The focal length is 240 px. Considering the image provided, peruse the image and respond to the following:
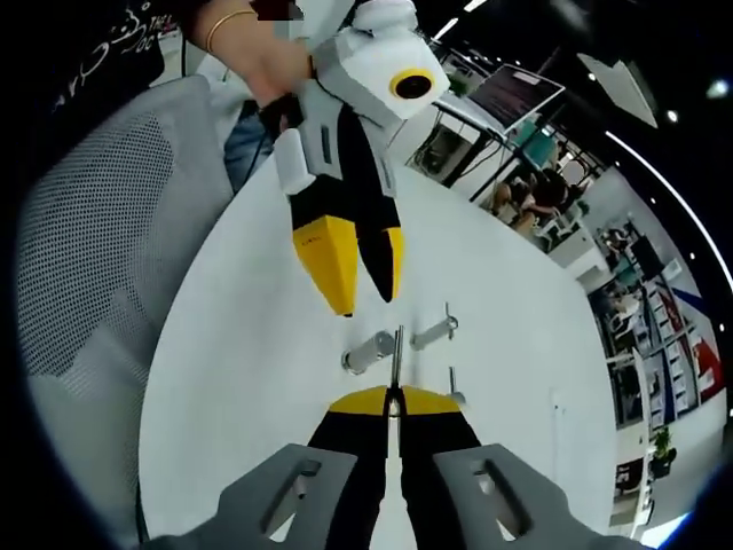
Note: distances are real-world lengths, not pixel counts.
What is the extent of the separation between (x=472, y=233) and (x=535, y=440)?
0.41 m

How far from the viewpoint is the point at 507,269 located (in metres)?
0.47

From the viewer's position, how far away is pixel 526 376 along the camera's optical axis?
0.33 metres

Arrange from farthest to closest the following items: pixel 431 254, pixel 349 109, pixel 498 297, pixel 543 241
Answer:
1. pixel 543 241
2. pixel 498 297
3. pixel 431 254
4. pixel 349 109

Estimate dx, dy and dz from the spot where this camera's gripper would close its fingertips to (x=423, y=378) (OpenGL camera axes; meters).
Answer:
(0.040, -0.045, -0.120)

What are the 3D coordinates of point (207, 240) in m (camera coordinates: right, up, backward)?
(-0.187, 0.043, -0.209)

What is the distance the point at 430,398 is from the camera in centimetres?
9.5

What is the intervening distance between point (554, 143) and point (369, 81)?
5.937ft

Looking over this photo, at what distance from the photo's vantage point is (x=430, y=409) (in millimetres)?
85

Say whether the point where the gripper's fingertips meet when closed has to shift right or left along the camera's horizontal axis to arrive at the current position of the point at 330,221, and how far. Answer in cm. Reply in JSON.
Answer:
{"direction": "left", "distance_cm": 2.7}

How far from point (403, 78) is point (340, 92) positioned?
0.121ft

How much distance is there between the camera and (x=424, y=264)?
34.4 centimetres

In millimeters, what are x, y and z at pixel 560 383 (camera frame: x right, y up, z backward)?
(369, -213, -368)

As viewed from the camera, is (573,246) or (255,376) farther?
(573,246)

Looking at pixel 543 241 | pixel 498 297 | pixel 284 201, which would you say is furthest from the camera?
pixel 543 241

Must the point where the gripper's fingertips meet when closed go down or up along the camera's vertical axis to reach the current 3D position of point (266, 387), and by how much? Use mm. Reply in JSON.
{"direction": "down", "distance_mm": 28}

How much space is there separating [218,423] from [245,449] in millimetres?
30

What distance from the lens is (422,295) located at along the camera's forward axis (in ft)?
1.02

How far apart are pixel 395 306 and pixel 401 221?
153 mm

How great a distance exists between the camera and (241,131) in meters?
0.63

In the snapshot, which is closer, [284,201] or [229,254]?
[229,254]

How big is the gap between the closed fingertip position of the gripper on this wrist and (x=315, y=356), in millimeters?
105

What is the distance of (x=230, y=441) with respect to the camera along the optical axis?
0.13m

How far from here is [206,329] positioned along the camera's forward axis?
0.17m

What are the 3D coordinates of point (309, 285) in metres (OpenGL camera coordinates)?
(-0.074, -0.006, -0.244)

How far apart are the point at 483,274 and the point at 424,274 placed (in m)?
0.14

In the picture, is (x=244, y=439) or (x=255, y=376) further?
(x=255, y=376)
